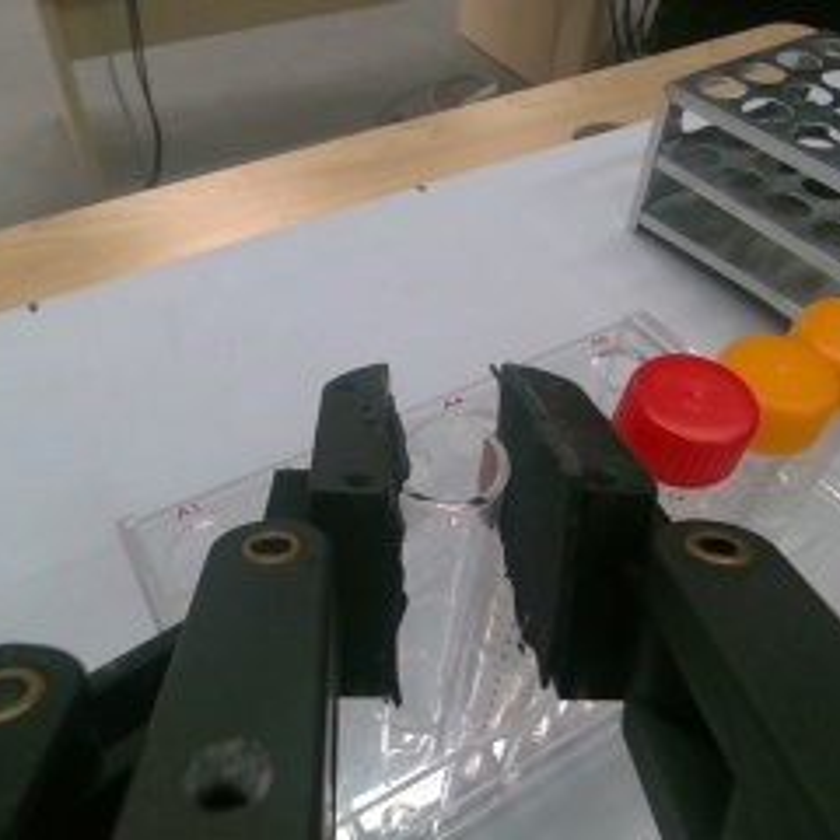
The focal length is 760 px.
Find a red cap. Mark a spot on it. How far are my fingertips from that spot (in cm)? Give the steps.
Where the fingertips would meet: at (435, 434), depth ≈ 11.2 cm
Red cap: at (684, 421), depth ≈ 11.7 cm
Forward = object depth - fingertip depth = 11.7 - 11.2 = 0.5 cm
Right of the fingertips ≈ 3.9 cm
Down from the fingertips ≈ -0.2 cm
Total distance = sqrt(forward^2 + right^2 + down^2) = sqrt(0.5^2 + 3.9^2 + (-0.2)^2) = 3.9 cm
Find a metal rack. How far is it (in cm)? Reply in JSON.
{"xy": [834, 159], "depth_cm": 27.3}
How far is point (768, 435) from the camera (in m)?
0.129
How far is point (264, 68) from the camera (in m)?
2.123
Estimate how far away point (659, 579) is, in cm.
7.2
